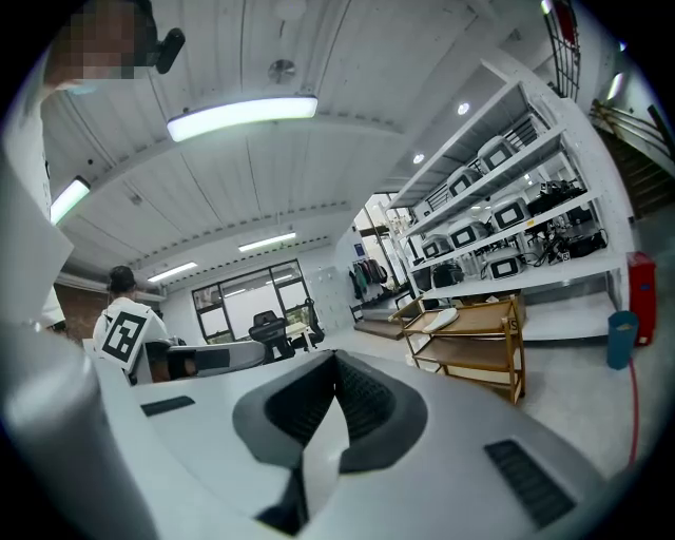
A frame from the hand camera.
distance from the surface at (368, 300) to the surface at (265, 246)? That's roughly 11.3 ft.
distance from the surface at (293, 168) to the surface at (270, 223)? That's roughly 4.1 ft.
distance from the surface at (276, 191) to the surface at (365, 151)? That's roughly 4.9 ft.
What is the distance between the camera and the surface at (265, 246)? The camera is 13.5 ft from the surface at (265, 246).
